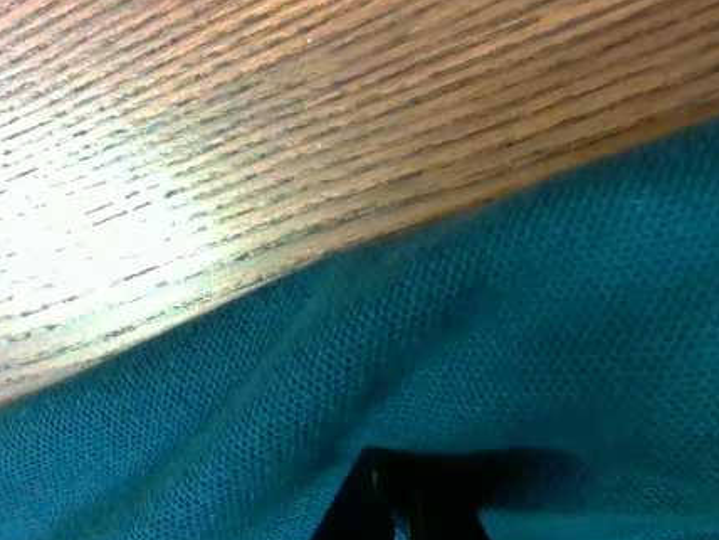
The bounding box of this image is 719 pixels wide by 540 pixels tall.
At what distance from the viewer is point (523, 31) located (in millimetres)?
77

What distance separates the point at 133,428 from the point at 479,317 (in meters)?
0.069

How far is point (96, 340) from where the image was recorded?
0.110 m

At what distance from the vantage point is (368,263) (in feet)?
0.291

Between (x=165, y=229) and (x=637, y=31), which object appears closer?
(x=637, y=31)

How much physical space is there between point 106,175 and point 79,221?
0.011 m

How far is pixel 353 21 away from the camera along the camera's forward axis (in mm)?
83

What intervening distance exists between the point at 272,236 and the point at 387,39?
3.7cm

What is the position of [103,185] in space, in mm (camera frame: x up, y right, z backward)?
(15, -45, -101)

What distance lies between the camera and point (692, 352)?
0.230 feet

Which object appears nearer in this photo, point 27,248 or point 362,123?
point 362,123

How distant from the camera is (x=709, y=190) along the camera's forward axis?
0.067m

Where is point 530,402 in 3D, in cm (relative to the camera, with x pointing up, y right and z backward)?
(-1.9, 2.5, -7.8)

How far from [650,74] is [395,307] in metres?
0.050

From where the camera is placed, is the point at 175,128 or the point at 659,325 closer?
the point at 659,325

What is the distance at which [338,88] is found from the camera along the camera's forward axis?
0.086 metres

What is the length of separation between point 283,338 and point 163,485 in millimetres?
37

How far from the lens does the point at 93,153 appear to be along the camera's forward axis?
100 mm

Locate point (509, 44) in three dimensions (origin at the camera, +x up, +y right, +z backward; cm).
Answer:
(3.3, 2.2, -7.8)

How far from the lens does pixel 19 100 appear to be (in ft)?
0.331
